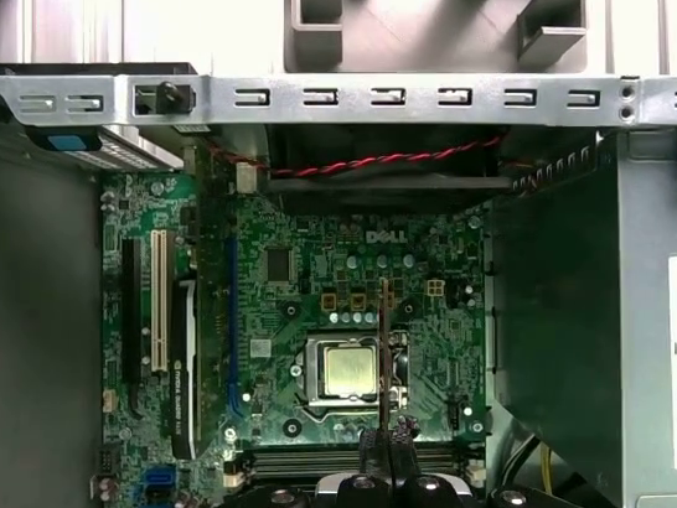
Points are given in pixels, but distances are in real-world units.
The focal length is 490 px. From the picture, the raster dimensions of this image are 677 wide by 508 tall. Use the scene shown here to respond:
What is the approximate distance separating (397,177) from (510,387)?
182 mm

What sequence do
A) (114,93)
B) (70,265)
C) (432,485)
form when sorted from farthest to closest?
(70,265) > (114,93) > (432,485)

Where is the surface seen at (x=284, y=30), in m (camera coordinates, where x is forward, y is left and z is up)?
(0.333, 0.036, 0.151)

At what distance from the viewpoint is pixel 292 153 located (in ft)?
0.581

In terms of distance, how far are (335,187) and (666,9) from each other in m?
0.319

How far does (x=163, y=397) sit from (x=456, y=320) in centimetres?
19.3

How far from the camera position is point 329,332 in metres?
0.310

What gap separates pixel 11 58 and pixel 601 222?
1.221ft

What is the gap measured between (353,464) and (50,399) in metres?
0.178

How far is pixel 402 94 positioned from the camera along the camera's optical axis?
6.30 inches

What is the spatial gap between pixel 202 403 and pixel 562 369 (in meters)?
0.173

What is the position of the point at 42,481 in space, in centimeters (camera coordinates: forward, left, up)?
(25.4, 15.2, -11.7)

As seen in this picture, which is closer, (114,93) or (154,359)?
(114,93)

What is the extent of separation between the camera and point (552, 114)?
0.161 meters

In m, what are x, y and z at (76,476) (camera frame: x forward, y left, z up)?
(0.283, 0.150, -0.128)

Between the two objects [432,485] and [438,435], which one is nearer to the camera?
[432,485]

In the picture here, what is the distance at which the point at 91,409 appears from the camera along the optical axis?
0.301 metres

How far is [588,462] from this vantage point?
197mm

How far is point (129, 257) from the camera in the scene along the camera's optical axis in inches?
12.21

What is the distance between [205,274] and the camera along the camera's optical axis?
254mm

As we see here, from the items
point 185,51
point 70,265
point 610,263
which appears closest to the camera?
point 610,263

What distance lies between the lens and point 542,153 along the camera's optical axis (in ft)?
0.738

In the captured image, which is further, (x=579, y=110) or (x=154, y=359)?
(x=154, y=359)
